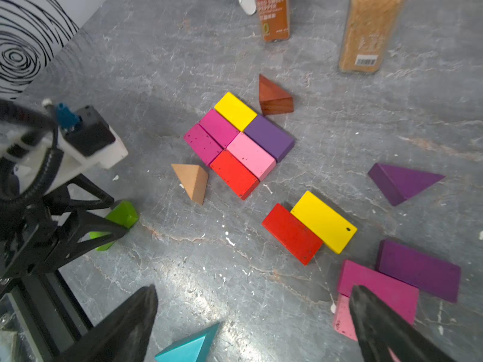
State whether the red brick at (284, 227) appears left or right of the gripper.
right
Would you need to slide right to line up with the yellow brick at (315, 214)?
yes
Does the TCP fall short of the red brick at (284, 227) after 25 centimetres along its heading?
no
How far forward, along the gripper's axis, is the yellow brick at (315, 214) from the tips of the jaws? Give it in cm.
11.4
